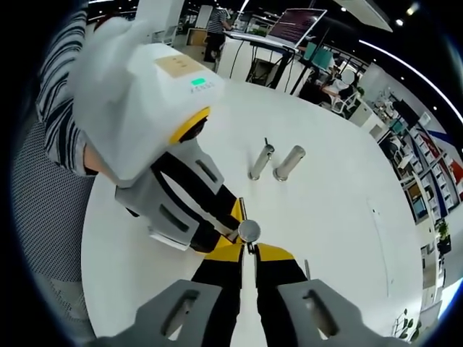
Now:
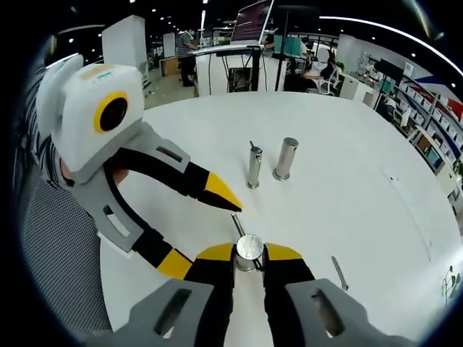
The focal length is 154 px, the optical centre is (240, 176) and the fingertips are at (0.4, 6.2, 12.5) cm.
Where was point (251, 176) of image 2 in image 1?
[255, 169]
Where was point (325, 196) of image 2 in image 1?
[313, 206]
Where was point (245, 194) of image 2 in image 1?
[246, 183]
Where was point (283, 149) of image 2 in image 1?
[291, 155]
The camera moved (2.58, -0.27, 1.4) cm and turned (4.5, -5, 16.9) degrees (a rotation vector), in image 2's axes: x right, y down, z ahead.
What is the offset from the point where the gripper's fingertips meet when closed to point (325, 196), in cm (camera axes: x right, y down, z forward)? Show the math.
Match in image 1: (313, 206)
Lens distortion: too large to triangulate
Estimated depth: about 20.7 cm
Right of the camera: about 12.9 cm
Down from the camera: about 3.0 cm
Offset = (right, down, depth) - fingertips = (12.9, 3.0, 20.7) - (0.4, 6.2, 12.5) = (12.5, -3.2, 8.2) cm
If I closed now, would that point be between the fingertips? no
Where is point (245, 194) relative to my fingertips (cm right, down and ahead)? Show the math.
Match in image 1: (246, 183)
Lens distortion: small
Without the rotation = (246, 183) rotated by (-4.5, 5, -16.9) degrees = (263, 191)
Disparity in x = 263 - 245 = 18 px
Pixels from centre = 263 - 240 = 23 px
Depth = (focal length * move right - pixels from centre * move ahead) / disparity = (154 * 2.58 - 23 * 1.4) / 18 = (397.32 - 32.2) / 18 = 365.12 / 18 = 20.3 cm
Right of the camera = (x - centre x) * depth / focal length = (245 - 240) * 20.3 / 154 = 0.7 cm
Down from the camera = (y - centre y) * depth / focal length = (194 - 176) * 20.3 / 154 = 2.4 cm
Offset = (right, down, depth) - fingertips = (0.7, 2.4, 20.3) - (0.4, 6.2, 12.5) = (0.3, -3.8, 7.8) cm
If I closed now, would that point be between the fingertips? no
